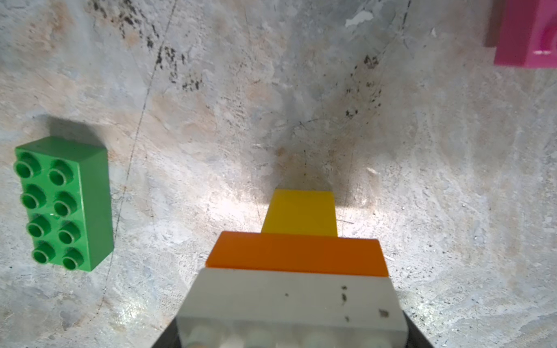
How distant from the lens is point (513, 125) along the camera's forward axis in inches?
4.79

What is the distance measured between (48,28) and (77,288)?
152 millimetres

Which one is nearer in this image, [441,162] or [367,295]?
[367,295]

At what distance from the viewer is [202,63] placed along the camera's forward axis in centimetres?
12.9

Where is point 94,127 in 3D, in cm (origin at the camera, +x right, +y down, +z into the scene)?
(-9.6, -2.3, 14.9)

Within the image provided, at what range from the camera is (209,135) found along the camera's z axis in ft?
0.466

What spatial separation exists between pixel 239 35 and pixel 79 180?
0.102 m

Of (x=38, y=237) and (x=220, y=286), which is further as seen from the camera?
(x=38, y=237)

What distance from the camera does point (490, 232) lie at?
0.468 ft

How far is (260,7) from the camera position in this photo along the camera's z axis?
0.118m

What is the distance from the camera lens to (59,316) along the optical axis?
0.208m

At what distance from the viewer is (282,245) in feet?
0.338

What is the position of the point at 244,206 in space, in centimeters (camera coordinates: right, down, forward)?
(-1.8, 1.7, 15.5)

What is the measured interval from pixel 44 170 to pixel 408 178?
0.593 feet

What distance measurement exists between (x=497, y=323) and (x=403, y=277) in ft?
0.222

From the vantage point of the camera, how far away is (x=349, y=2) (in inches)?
4.44

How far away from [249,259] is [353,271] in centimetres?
3.6

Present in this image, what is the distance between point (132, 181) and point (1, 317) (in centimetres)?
16.6

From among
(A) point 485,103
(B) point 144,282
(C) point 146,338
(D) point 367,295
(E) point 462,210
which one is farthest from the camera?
(C) point 146,338

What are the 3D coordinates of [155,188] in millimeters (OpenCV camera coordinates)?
(-69, 7, 158)

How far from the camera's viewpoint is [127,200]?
16.4 centimetres

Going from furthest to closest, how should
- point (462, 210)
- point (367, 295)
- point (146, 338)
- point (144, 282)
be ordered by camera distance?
point (146, 338), point (144, 282), point (462, 210), point (367, 295)

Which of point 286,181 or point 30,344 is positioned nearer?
point 286,181
